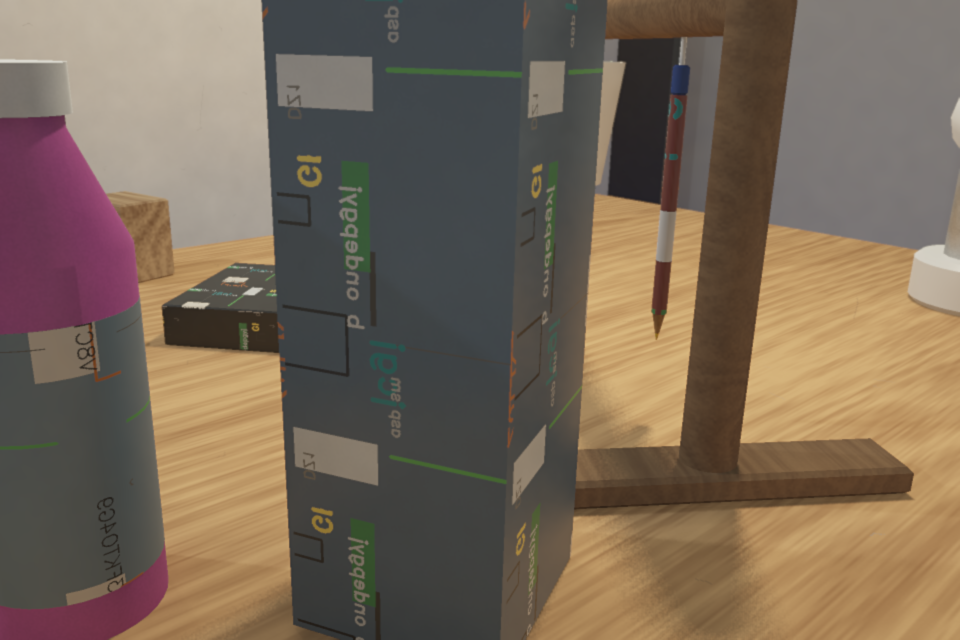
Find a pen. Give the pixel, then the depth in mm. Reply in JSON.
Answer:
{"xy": [669, 194], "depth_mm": 370}

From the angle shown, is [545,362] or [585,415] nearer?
[545,362]

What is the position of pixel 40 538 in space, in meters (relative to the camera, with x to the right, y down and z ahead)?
(-0.119, 0.059, 0.229)

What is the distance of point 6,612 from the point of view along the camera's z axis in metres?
0.24

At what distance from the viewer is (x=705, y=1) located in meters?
0.30

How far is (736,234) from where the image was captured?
300 millimetres

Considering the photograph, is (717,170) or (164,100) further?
(164,100)

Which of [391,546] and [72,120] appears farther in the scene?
[72,120]

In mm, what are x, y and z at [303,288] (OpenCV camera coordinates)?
(-45, -8, 218)

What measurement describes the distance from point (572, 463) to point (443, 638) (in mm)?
71

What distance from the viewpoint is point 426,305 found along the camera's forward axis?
0.674 feet

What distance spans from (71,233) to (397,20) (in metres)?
0.10

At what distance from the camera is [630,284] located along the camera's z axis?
25.09 inches

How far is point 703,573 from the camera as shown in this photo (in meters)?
0.28

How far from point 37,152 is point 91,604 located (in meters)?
0.13

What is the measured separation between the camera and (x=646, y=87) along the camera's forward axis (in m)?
2.90

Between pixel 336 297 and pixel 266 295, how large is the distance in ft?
0.98

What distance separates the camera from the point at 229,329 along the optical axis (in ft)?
1.56
